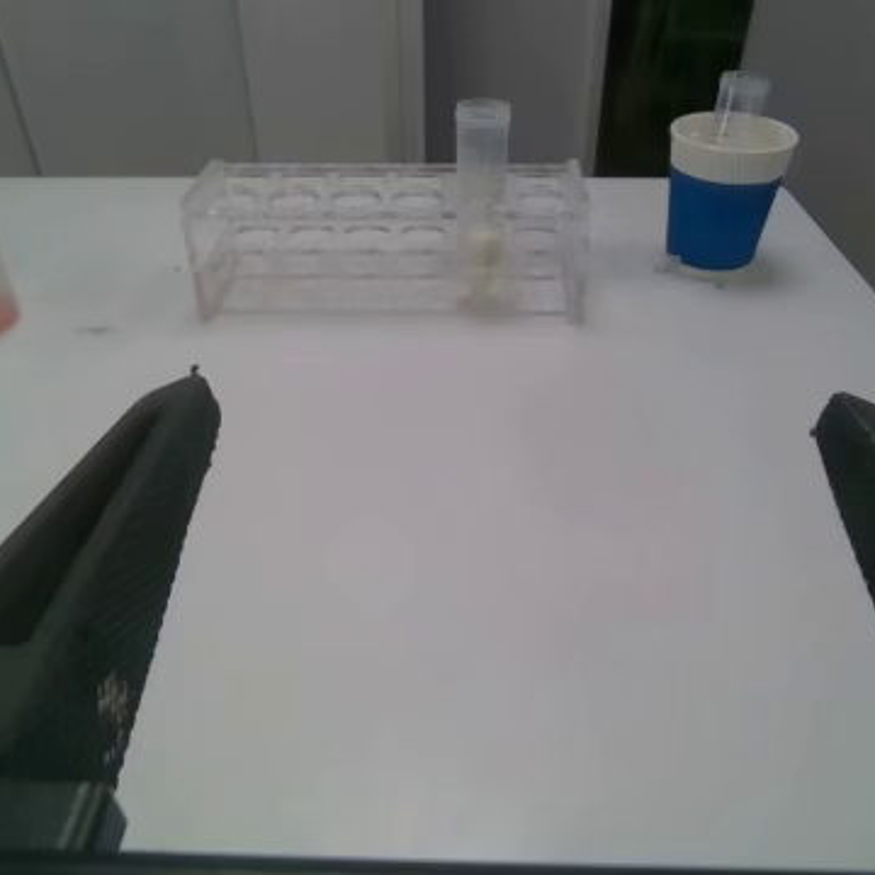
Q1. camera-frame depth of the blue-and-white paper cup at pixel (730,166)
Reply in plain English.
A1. The estimated depth of the blue-and-white paper cup at pixel (730,166) from the camera is 47.6 centimeters.

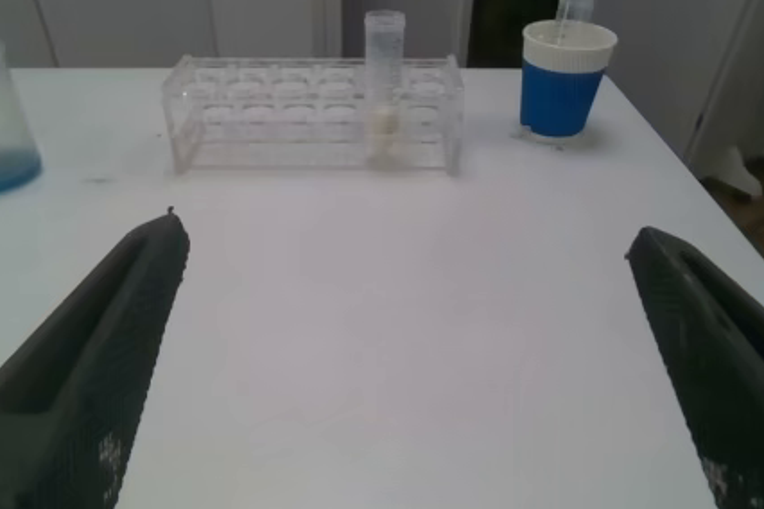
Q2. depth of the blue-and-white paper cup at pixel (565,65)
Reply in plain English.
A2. The estimated depth of the blue-and-white paper cup at pixel (565,65) from the camera is 47.9 centimeters.

